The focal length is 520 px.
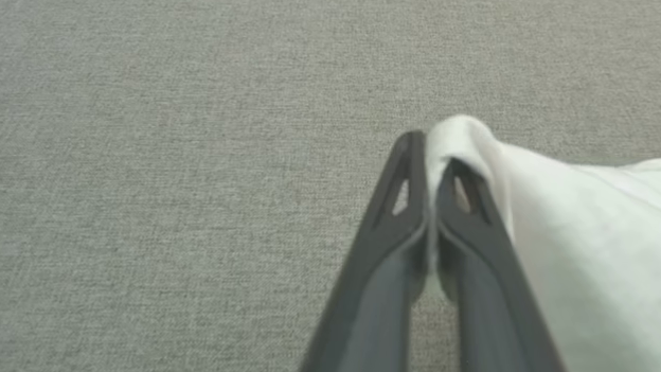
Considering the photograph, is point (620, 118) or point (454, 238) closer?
point (454, 238)

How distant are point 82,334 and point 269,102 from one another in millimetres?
118

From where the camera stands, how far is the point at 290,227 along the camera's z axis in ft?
0.68

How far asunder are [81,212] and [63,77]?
0.09m

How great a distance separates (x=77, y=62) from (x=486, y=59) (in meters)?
0.21

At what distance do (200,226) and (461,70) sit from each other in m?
0.15

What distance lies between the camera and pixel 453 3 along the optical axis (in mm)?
300

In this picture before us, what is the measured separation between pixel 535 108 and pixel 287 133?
12.0 cm

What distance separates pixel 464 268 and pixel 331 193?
0.14 meters

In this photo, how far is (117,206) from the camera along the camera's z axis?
0.22 m

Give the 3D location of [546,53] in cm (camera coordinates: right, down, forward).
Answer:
(12.0, -7.3, 26.7)

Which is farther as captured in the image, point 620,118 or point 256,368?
point 620,118

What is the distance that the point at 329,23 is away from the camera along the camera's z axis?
0.943ft

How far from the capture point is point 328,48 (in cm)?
27.3

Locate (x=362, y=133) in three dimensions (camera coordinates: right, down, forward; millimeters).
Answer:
(15, -24, 235)

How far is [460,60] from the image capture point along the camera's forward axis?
264 mm

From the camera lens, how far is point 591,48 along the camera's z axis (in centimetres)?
26.9

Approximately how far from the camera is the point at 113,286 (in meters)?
0.20

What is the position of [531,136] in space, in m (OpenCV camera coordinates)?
(0.094, -0.023, 0.230)

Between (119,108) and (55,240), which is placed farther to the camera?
(119,108)

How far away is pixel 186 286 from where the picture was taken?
19.7 cm

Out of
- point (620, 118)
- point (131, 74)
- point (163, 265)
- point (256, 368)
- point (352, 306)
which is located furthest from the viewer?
point (131, 74)

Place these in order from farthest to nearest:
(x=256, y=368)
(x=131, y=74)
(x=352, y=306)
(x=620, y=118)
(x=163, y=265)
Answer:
(x=131, y=74) > (x=620, y=118) > (x=163, y=265) > (x=256, y=368) > (x=352, y=306)
